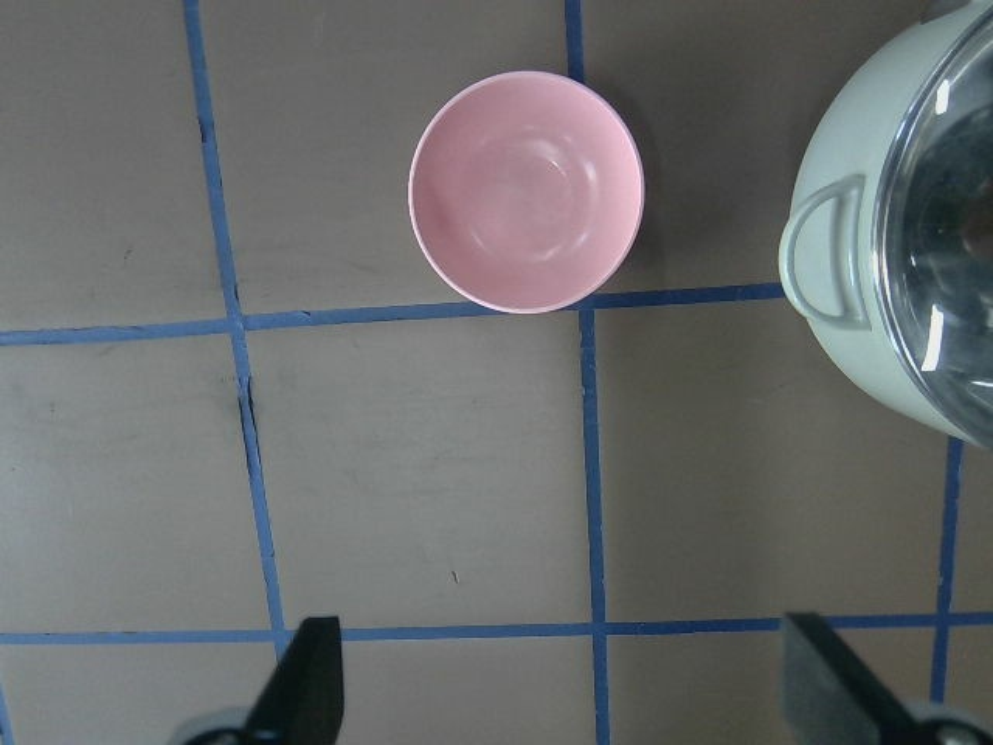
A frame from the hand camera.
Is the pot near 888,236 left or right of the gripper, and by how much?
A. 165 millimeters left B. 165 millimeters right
B
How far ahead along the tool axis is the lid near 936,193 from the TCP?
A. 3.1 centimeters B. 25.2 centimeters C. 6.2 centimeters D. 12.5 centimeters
B
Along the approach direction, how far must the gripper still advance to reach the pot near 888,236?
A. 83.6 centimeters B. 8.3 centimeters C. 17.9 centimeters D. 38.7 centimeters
C
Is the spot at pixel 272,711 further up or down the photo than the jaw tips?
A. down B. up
A
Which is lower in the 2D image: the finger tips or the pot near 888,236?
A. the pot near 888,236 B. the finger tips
B
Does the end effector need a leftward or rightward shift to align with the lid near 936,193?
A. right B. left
A
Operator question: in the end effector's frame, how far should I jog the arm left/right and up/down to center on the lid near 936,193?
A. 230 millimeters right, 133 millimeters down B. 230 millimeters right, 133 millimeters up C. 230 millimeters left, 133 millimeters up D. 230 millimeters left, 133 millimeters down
B
